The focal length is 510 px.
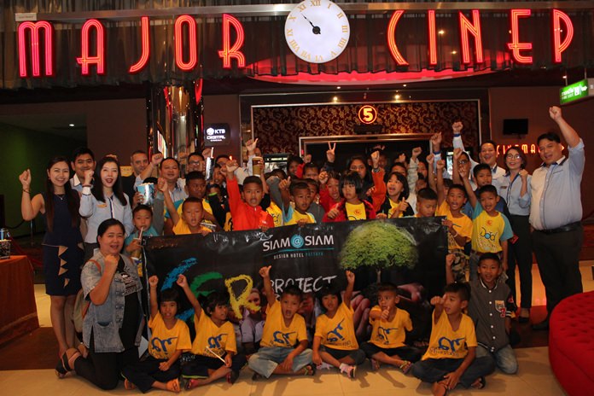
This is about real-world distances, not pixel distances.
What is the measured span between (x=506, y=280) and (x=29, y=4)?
21.4 feet

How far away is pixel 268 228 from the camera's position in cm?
405

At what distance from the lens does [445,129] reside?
10938 millimetres

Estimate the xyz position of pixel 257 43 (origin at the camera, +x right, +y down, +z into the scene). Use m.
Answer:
(-0.49, -1.93, 6.38)

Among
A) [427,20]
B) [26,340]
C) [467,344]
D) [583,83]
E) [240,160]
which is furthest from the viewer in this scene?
[240,160]

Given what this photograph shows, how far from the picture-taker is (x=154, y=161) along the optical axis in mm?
4969

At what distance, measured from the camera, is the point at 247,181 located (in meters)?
4.24

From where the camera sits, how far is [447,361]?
350cm

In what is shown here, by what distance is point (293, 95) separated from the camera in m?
10.6

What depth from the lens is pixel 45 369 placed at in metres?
4.14

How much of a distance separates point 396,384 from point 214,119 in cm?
807

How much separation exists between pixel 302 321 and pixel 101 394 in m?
1.50

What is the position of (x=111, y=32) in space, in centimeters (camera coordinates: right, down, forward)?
(-230, -205, 634)

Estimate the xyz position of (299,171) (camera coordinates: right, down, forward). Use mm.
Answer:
(35, -312, 5945)

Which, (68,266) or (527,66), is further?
(527,66)

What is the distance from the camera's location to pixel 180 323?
12.4 ft

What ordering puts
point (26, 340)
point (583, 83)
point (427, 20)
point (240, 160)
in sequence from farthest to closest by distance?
1. point (240, 160)
2. point (583, 83)
3. point (427, 20)
4. point (26, 340)

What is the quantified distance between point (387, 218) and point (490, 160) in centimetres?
156

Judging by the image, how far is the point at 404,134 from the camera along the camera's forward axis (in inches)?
430

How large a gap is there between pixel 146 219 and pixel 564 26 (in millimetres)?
5684

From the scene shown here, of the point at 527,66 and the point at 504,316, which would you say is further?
the point at 527,66

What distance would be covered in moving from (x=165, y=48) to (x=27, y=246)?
7.66 meters

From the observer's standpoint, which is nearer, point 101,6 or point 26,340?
point 26,340
